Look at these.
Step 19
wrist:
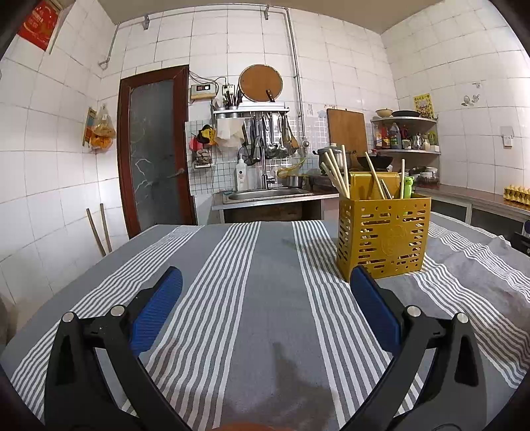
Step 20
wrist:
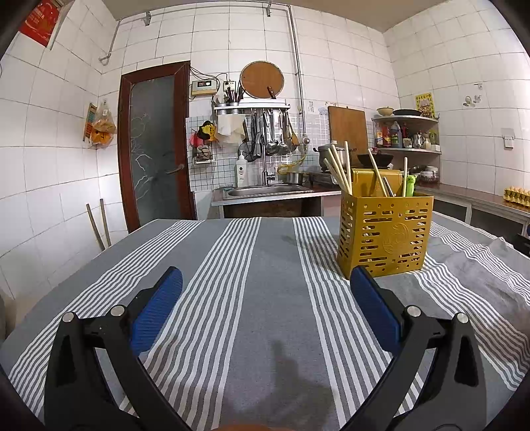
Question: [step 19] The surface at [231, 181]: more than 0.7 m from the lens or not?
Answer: Yes.

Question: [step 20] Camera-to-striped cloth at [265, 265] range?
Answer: Approximately 0.351 m.

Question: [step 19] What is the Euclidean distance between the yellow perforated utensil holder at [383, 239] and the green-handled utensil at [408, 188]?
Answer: Approximately 0.131 m.

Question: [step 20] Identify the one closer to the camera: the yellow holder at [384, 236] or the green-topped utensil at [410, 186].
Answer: The yellow holder.

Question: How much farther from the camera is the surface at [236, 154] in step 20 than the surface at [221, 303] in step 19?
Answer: 1.308 m.

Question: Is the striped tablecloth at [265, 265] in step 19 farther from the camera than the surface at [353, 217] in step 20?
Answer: Yes.

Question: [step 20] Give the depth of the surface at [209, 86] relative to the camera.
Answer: Approximately 1.358 m.

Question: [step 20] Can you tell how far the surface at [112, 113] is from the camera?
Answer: Approximately 1.233 m.

